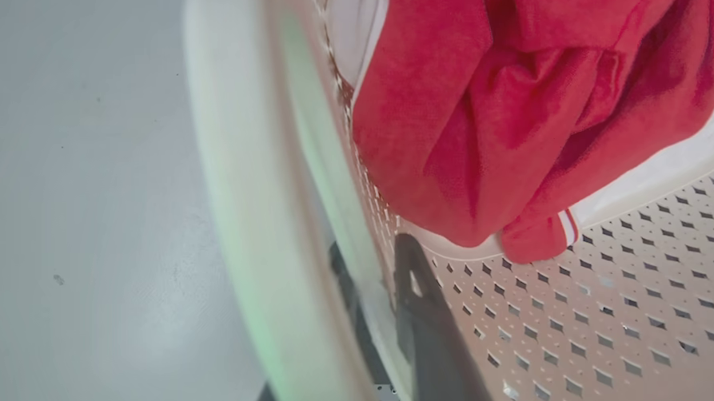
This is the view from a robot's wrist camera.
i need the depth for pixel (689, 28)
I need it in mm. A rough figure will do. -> 155 millimetres.
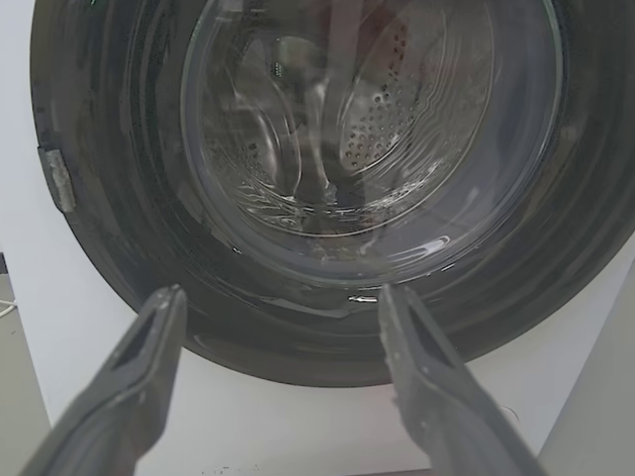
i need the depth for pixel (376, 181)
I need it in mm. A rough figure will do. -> 482 millimetres.
